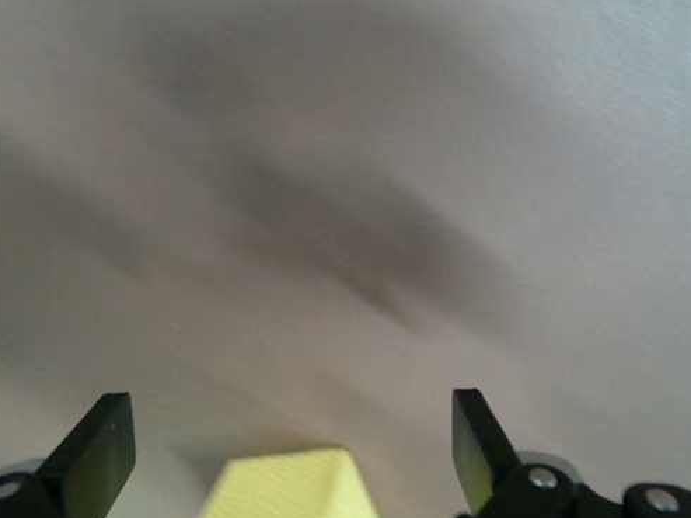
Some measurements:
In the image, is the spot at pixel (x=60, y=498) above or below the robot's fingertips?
The spot at pixel (x=60, y=498) appears below the robot's fingertips in the image.
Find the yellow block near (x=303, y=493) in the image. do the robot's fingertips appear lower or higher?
The robot's fingertips are higher in the image.
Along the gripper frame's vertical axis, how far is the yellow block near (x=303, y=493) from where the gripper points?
Move the gripper 59 millimetres down.
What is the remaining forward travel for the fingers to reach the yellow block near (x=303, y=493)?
About 39 millimetres along the axis.
